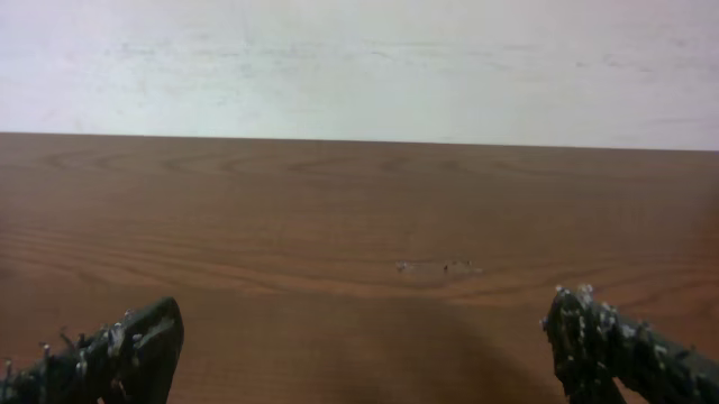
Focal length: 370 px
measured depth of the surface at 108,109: 62.3 centimetres
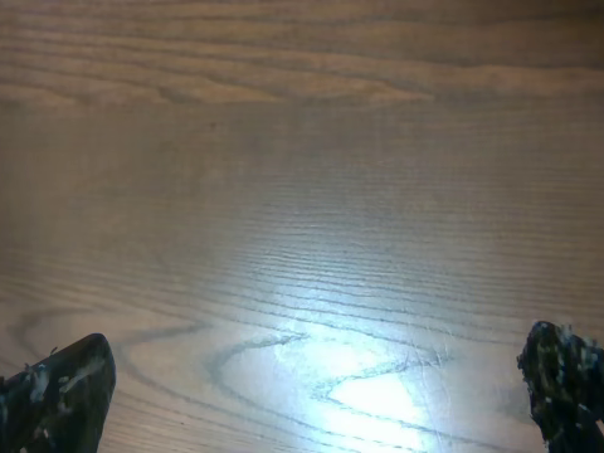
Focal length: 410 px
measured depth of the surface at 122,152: 34.0 centimetres
